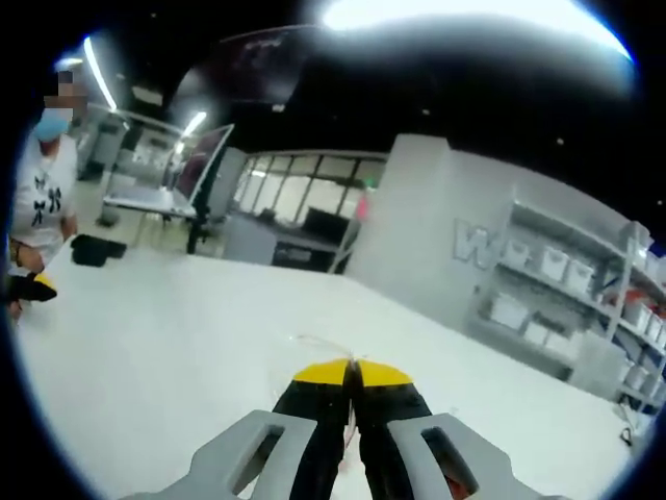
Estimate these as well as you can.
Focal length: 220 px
1. Please report the distance between the lens and the point at (440, 239).
(a) 2.21 m
(b) 1.18 m
(a)
2. Where along the depth axis is the point at (474, 391), counting from the camera?
(a) 0.76 m
(b) 0.36 m
(b)
3. What's the depth to the point at (282, 194)?
(a) 7.12 m
(b) 4.64 m
(c) 3.03 m
(b)
4. From this vantage point, how far off is the point at (393, 348)?
(a) 0.75 m
(b) 0.49 m
(b)
5. So how far away from us is the point at (523, 177) in this picture?
(a) 2.59 m
(b) 1.73 m
(b)
